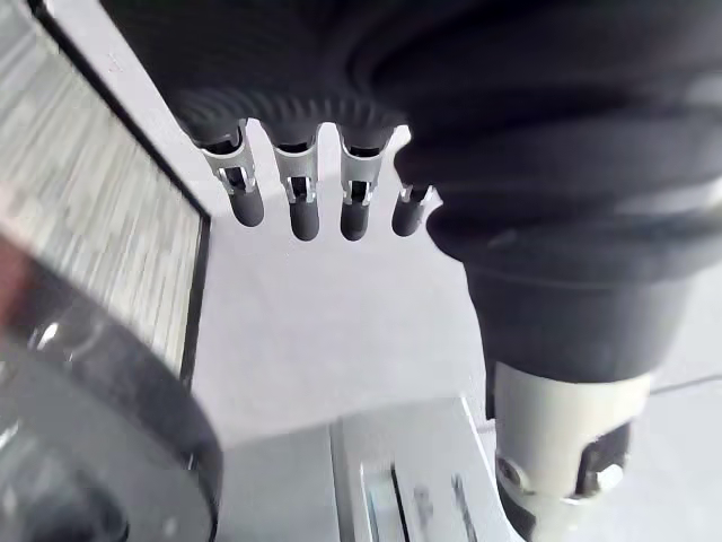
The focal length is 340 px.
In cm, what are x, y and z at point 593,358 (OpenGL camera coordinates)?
(4.2, -1.4, -6.4)

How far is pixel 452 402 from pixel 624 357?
0.782ft

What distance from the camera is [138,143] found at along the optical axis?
1.186 meters

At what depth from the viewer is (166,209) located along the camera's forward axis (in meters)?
1.218

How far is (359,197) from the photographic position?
0.158 m

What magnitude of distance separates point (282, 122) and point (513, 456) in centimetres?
12.6

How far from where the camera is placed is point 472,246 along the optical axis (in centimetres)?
6.4

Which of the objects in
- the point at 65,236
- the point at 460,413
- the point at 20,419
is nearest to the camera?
the point at 20,419

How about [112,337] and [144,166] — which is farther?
[144,166]

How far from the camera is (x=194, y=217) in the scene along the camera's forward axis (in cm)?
136.9

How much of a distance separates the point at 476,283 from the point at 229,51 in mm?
63

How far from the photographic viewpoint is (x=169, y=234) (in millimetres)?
1194

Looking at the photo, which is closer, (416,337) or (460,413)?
(460,413)

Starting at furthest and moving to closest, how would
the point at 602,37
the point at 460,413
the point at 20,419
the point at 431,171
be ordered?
the point at 460,413, the point at 20,419, the point at 431,171, the point at 602,37

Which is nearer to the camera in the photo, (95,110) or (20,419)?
(20,419)

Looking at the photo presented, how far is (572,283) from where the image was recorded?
56 millimetres

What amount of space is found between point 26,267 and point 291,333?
3.140 feet

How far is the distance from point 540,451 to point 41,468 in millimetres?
188

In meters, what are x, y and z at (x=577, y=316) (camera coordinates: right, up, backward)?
(0.037, -0.006, -0.061)

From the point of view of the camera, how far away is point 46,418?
0.381 ft

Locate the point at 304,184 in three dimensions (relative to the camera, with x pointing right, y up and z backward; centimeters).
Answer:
(-2.9, 4.4, -15.1)

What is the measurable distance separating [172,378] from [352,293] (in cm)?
93.1

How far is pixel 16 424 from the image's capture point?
117 millimetres
